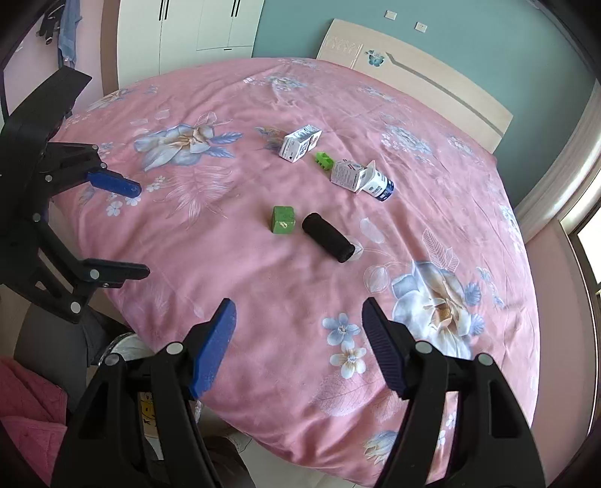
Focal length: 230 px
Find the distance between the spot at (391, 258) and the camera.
35.6 cm
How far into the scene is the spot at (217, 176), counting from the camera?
37.8 cm
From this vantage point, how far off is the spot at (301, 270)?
31.1 cm
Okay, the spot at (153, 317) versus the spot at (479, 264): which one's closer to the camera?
The spot at (153, 317)
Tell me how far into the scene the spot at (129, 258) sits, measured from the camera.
25.5 cm
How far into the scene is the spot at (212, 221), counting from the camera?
31.6 cm
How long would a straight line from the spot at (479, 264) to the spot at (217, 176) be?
59.6 cm
